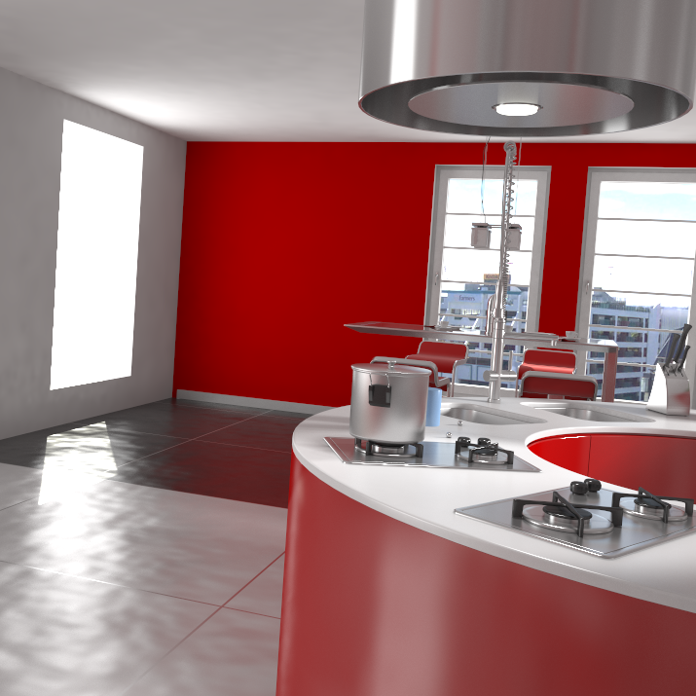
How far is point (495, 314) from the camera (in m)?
5.743
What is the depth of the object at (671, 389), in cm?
313.5
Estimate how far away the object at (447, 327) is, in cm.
618.1
